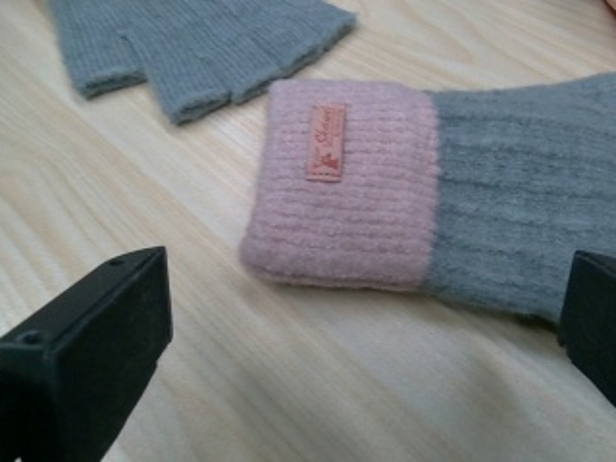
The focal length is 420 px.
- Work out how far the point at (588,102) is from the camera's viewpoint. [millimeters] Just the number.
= 145
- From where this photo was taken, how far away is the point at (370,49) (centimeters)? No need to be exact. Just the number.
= 18
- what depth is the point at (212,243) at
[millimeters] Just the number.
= 136
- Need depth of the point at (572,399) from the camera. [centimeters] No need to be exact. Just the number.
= 11
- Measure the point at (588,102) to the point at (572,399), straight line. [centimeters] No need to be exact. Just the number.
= 10
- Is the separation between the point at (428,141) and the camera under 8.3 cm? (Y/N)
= N
